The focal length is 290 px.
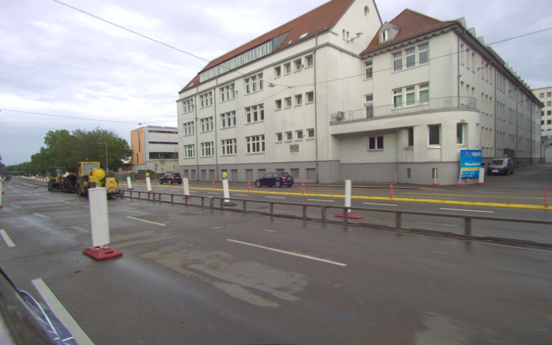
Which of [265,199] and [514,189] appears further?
[514,189]

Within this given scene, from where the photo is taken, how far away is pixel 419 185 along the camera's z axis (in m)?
23.3

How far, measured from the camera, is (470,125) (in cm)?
2224

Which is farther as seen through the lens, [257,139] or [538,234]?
[257,139]

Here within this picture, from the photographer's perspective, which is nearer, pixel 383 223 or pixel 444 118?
pixel 383 223

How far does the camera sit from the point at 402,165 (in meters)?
24.7

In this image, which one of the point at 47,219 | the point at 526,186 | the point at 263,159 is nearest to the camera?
the point at 47,219

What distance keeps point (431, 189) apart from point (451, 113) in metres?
5.90

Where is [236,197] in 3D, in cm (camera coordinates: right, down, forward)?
(-234, 165, 1897)

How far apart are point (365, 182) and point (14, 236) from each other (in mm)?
25806

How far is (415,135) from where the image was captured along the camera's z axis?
28238 mm

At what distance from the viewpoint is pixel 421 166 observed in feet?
75.9

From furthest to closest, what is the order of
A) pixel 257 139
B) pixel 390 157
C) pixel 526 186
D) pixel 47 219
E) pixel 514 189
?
pixel 257 139 > pixel 390 157 > pixel 526 186 > pixel 514 189 > pixel 47 219

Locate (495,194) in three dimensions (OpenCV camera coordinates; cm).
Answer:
(1365, 136, 1748)

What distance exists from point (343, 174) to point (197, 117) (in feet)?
88.9

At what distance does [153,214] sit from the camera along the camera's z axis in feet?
40.4

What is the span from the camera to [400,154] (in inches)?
981

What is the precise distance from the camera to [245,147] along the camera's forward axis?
125 ft

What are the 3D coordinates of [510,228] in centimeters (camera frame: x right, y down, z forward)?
(635, 148, 764)

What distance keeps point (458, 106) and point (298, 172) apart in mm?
16272

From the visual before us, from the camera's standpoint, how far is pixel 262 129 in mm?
35540

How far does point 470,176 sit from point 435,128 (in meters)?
4.36

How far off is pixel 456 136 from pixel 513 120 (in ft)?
107
